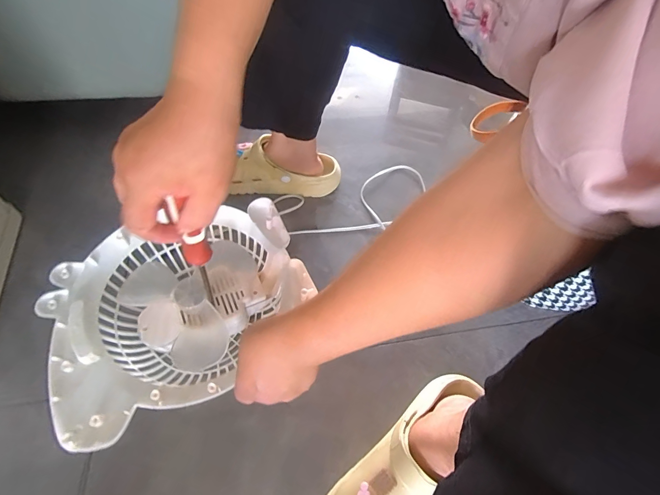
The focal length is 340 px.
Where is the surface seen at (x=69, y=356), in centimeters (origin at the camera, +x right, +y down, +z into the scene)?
(-26.8, 11.2, 35.1)

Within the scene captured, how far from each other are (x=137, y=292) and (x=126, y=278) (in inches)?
1.13

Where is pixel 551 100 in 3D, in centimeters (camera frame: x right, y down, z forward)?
(7.6, -5.0, 11.7)

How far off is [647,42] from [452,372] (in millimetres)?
400

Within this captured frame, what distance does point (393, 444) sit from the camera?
336 millimetres

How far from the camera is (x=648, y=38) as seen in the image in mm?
101

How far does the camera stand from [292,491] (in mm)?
369

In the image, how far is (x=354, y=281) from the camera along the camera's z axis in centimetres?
22.7

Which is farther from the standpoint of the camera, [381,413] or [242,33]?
[381,413]

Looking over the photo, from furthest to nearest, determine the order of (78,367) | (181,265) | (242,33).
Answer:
(181,265)
(78,367)
(242,33)

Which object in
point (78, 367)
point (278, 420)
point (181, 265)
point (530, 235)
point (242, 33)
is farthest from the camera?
point (181, 265)

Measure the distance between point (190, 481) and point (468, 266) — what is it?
37.4 cm

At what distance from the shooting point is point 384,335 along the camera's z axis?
232 millimetres

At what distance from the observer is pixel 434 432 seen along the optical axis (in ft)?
1.037

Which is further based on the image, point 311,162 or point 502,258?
point 311,162

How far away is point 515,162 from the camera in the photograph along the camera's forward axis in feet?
0.522

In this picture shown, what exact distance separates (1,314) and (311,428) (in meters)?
0.450

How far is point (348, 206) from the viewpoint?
0.620 metres

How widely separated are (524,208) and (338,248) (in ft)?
1.413

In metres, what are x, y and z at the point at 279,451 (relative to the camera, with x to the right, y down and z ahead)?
(-0.057, 0.231, 0.387)

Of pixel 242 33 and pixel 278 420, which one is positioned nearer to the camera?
pixel 242 33

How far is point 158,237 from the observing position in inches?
9.97

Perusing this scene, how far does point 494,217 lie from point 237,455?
37.6 cm
